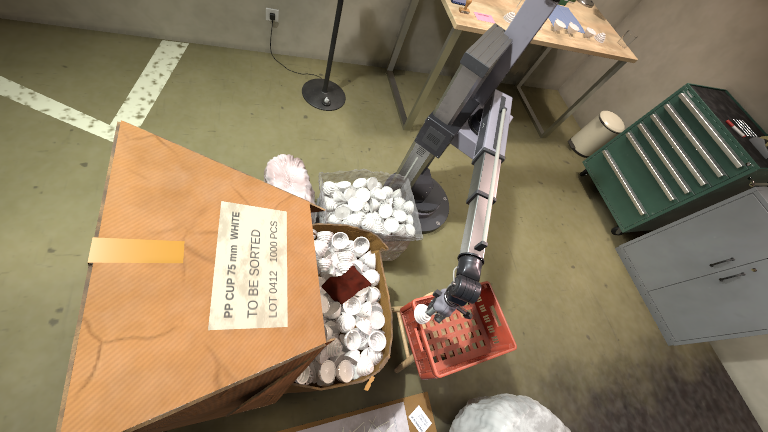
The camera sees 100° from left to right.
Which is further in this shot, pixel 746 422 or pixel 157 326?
pixel 746 422

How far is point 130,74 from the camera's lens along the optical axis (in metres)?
2.00

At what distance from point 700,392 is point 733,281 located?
0.82 metres

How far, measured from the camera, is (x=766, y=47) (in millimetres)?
2063

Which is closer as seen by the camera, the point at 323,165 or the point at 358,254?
the point at 358,254

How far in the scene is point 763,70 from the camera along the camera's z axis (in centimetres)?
207.9

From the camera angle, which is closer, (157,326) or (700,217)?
(157,326)

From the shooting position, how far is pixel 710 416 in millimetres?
2083

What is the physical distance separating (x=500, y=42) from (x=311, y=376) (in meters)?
1.48

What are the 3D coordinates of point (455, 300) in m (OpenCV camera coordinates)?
(0.220, 0.260, 0.987)

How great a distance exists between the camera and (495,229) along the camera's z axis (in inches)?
90.27

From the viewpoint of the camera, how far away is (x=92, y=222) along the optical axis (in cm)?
155.1

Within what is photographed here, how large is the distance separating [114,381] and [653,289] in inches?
118.22

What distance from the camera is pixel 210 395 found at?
0.60m

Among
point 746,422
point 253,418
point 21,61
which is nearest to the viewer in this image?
point 253,418

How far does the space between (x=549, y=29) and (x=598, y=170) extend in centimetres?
123.9

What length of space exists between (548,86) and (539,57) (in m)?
0.57

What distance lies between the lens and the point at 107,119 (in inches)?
71.63

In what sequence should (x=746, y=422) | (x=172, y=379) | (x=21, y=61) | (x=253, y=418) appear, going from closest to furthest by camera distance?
(x=172, y=379) < (x=253, y=418) < (x=21, y=61) < (x=746, y=422)

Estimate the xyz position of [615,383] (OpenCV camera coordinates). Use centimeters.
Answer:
(143.5, 103.8, 198.9)

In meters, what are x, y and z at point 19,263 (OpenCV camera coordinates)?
(-1.580, 0.206, 1.392)

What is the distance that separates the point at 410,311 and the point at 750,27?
2948 millimetres

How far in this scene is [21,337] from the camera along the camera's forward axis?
1.28m
